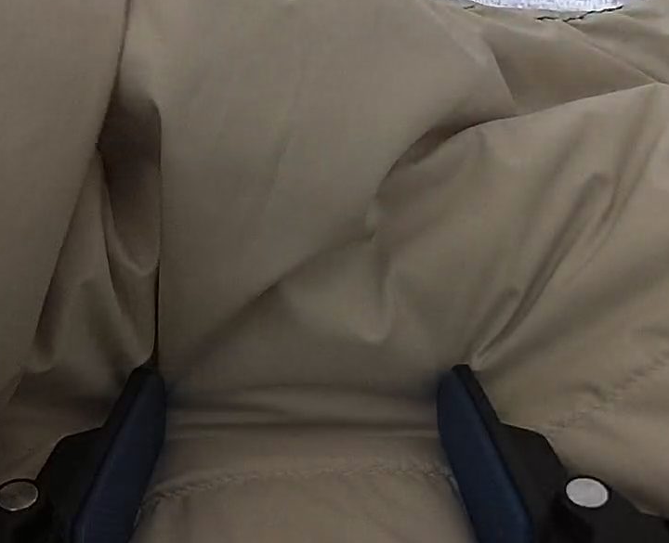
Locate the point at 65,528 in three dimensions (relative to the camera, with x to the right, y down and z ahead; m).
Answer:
(-0.037, 0.036, 0.068)

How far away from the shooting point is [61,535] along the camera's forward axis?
2.63 inches

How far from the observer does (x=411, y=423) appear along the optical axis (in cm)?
11.7

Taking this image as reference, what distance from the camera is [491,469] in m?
0.087

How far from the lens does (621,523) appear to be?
6.8 cm

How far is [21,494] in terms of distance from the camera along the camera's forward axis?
0.070 m

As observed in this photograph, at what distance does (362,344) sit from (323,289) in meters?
0.013

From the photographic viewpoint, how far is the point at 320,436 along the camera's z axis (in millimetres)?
114

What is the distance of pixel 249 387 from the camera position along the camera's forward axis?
11.2 cm

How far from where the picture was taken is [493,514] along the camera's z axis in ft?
0.275

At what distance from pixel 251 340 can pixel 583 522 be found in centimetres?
6.8

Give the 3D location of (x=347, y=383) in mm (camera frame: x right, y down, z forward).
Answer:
(3, 23, 114)

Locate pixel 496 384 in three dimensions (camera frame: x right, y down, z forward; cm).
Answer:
(3.5, 2.5, 11.9)

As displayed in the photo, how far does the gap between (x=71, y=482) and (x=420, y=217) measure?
0.264 ft

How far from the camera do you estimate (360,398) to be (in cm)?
11.5

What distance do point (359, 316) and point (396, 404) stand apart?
0.022m
